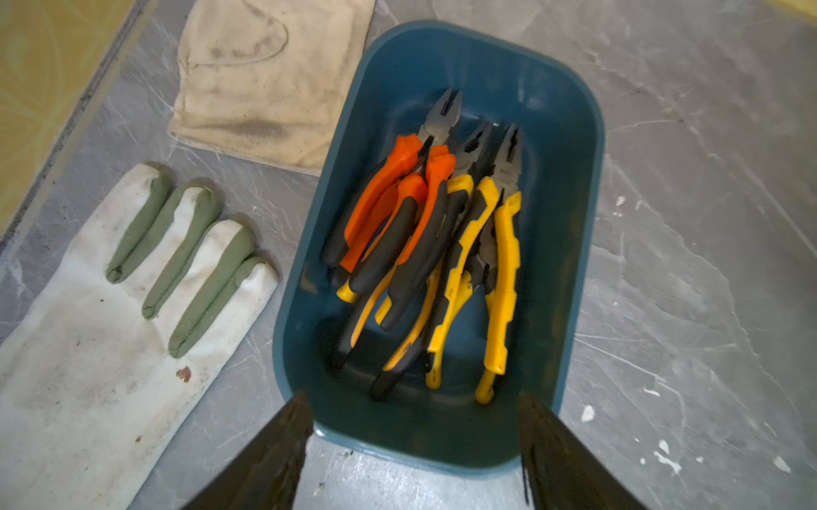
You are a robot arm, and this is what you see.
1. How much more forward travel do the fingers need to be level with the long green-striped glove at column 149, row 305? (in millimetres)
roughly 101 mm
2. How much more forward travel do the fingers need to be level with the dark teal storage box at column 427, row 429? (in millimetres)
roughly 49 mm
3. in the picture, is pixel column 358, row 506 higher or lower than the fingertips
lower
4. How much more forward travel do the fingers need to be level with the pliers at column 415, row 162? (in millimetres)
roughly 146 mm
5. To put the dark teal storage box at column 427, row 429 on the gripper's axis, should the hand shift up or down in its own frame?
down
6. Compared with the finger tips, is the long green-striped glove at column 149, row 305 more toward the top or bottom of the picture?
top
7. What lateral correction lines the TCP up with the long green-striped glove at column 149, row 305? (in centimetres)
left: 18.6 cm
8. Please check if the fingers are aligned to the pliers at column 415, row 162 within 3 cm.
no
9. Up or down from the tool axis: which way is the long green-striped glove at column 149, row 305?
down
